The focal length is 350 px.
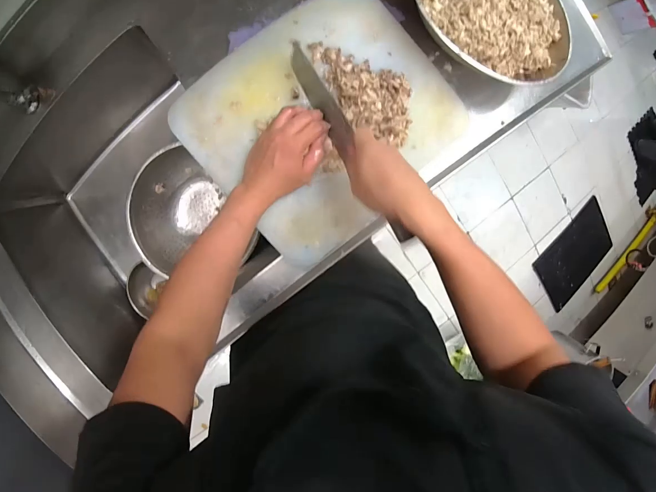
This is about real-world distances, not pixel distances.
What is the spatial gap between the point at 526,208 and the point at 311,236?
1.38m

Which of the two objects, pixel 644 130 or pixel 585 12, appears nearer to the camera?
pixel 585 12

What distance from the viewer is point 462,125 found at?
52.3 cm

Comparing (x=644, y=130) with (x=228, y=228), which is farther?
(x=644, y=130)

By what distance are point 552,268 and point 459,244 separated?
5.259ft

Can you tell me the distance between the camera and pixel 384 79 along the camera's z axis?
49.0 cm

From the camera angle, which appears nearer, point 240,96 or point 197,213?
point 240,96

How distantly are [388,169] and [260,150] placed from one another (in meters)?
0.18

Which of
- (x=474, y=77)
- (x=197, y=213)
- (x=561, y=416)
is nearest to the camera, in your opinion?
(x=561, y=416)

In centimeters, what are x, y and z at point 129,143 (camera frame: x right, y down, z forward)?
(-58.0, -30.0, 84.9)

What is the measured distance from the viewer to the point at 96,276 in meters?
0.80

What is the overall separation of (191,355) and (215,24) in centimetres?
50.7

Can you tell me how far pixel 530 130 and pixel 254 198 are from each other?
1.53 metres

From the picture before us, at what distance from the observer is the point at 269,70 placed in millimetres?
478

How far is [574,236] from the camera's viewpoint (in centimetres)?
154.4

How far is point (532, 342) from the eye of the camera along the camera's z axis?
31.5 cm

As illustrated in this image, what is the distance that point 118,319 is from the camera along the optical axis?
0.77 meters

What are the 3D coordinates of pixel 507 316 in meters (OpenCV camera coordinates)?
(0.191, 0.074, 0.327)

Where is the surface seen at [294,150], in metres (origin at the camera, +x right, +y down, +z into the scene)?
(-0.045, -0.124, 0.436)

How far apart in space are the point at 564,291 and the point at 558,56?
5.204 feet

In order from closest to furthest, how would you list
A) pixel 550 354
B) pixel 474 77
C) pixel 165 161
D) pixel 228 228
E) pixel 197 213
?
1. pixel 550 354
2. pixel 228 228
3. pixel 474 77
4. pixel 165 161
5. pixel 197 213

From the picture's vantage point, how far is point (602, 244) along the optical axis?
5.264 ft

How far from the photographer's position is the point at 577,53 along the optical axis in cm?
53.6
